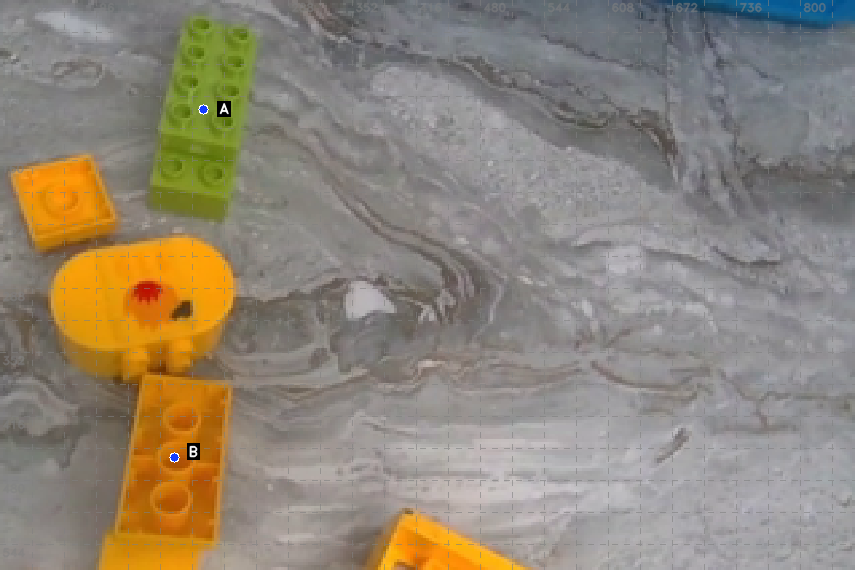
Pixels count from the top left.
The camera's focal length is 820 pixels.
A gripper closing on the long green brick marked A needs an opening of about thirty-one millimetres.
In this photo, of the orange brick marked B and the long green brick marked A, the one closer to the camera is the orange brick.
